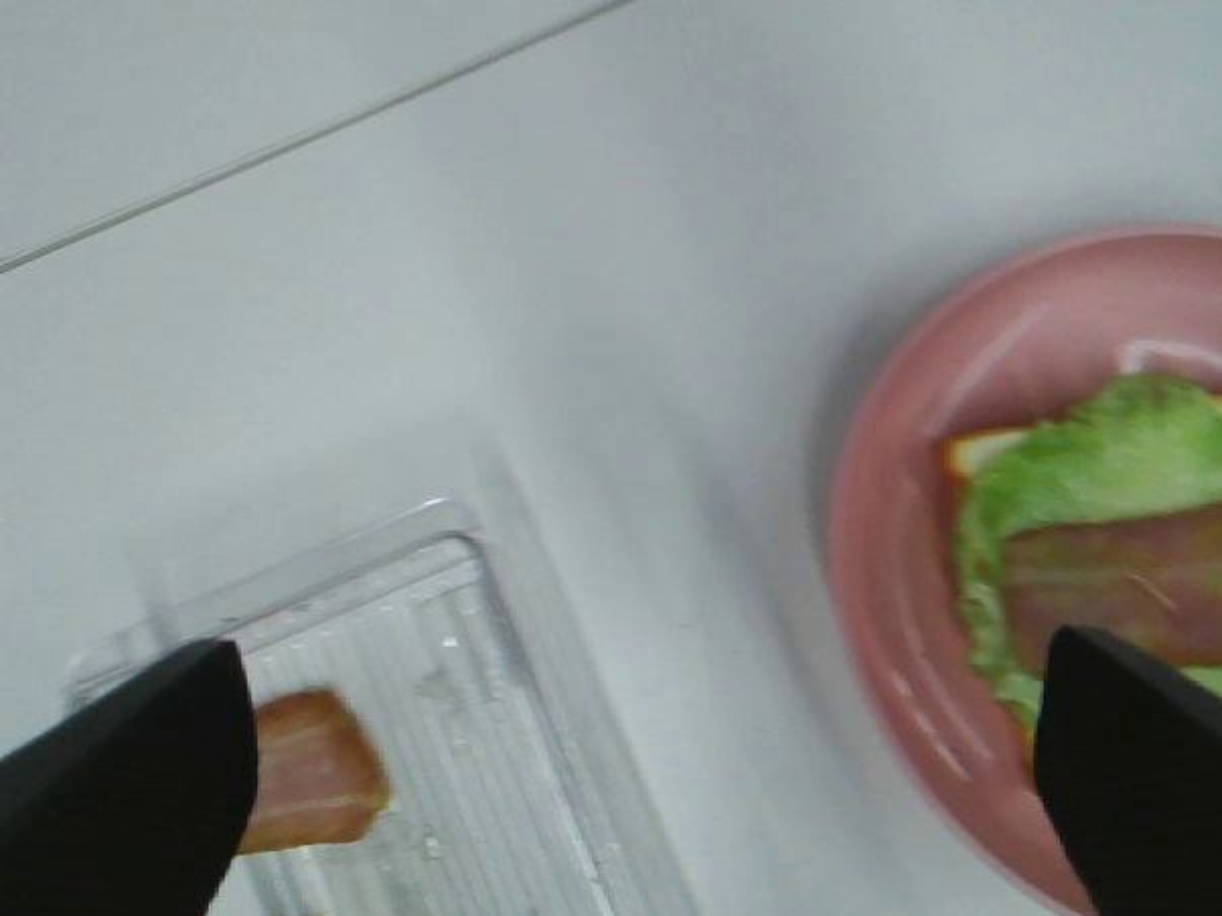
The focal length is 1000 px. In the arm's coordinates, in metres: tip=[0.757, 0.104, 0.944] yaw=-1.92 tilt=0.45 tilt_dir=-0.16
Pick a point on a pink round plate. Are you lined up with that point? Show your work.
Pink round plate: pixel (1196, 302)
Spot straight below the gripper: (688, 586)
Gap right in the image: about 0.159 m
Gap up in the image: about 0.092 m
Image right, in the arm's axes = (cos(yaw), sin(yaw)) = (cos(-1.92), sin(-1.92)) = (-0.342, -0.940)
Image up, in the arm's axes = (-sin(yaw), cos(yaw)) = (0.940, -0.342)
Move = gap right * image right + gap up * image up = 0.159 * (-0.342, -0.940) + 0.092 * (0.940, -0.342) = (0.032, -0.181) m
Target = tip + move = (0.757, 0.104) + (0.032, -0.181) = (0.789, -0.077) m
Distance to move = sqrt(0.032^2 + (-0.181)^2) = 0.184 m
Lined up (within 0.02 m)? 0.184 >= 0.02, so no
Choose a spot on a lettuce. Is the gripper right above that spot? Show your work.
Lettuce: pixel (1150, 446)
Spot straight below the gripper: (688, 586)
Gap right in the image: about 0.137 m
Gap up in the image: about 0.046 m
Image right, in the arm's axes = (cos(yaw), sin(yaw)) = (cos(-1.92), sin(-1.92)) = (-0.342, -0.940)
Image up, in the arm's axes = (-sin(yaw), cos(yaw)) = (0.940, -0.342)
Move = gap right * image right + gap up * image up = 0.137 * (-0.342, -0.940) + 0.046 * (0.940, -0.342) = (-0.004, -0.145) m
Target = tip + move = (0.757, 0.104) + (-0.004, -0.145) = (0.753, -0.041) m
Distance to move = sqrt((-0.004)^2 + (-0.145)^2) = 0.145 m
Lined up (within 0.02 m)? 0.145 >= 0.02, so no
